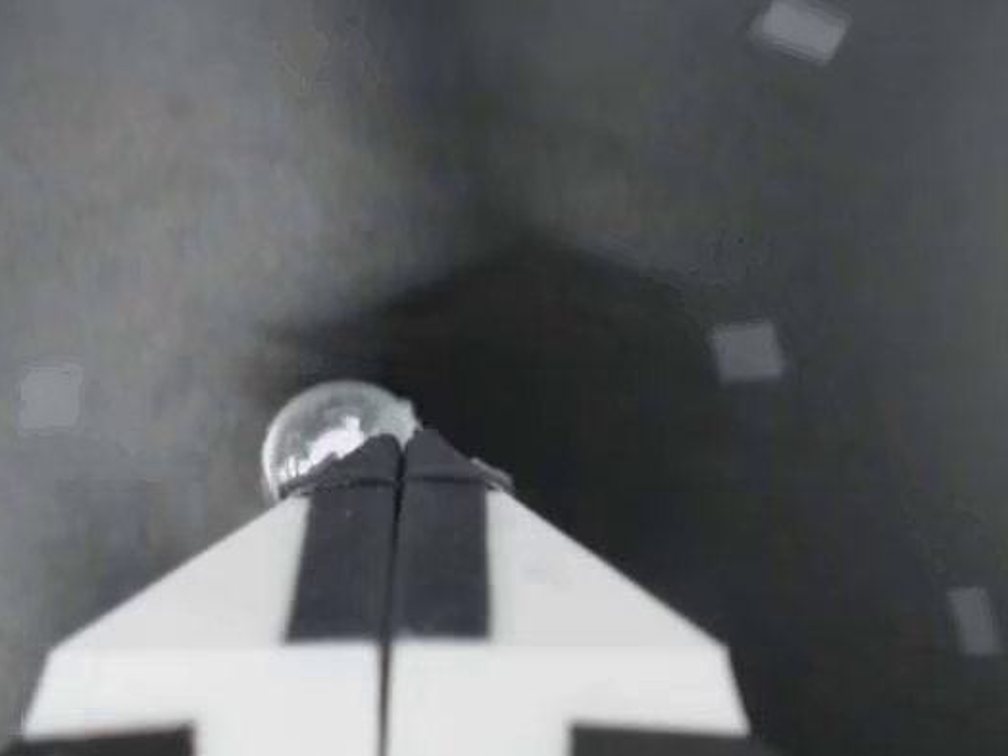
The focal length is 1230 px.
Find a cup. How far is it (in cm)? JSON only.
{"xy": [326, 426], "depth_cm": 37.6}
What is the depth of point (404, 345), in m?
0.395
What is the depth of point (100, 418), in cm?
38.9
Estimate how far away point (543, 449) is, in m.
0.376
